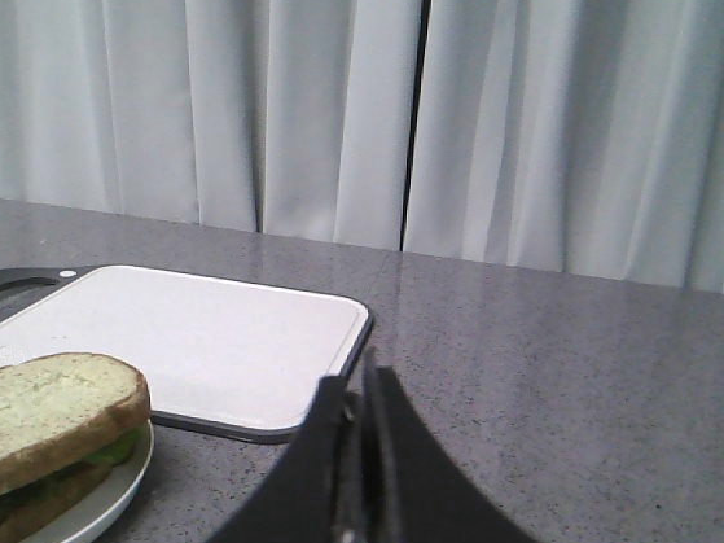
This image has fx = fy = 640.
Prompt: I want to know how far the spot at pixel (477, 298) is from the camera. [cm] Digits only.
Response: 70.1

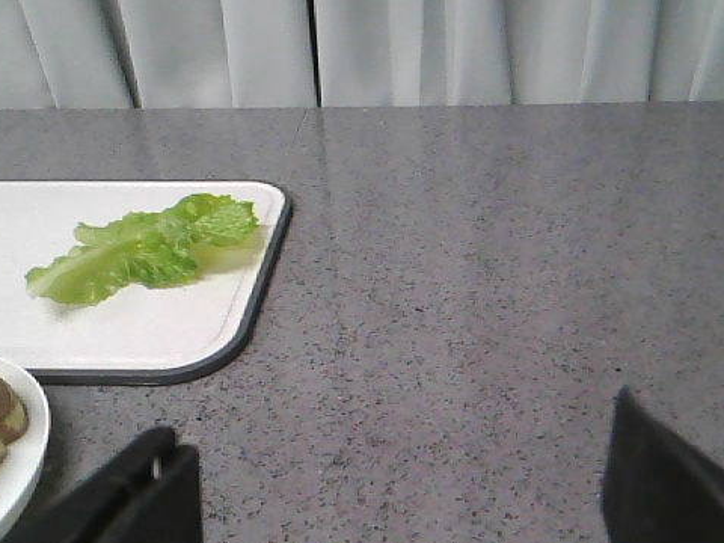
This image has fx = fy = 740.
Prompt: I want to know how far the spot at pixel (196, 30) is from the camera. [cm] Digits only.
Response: 76.6

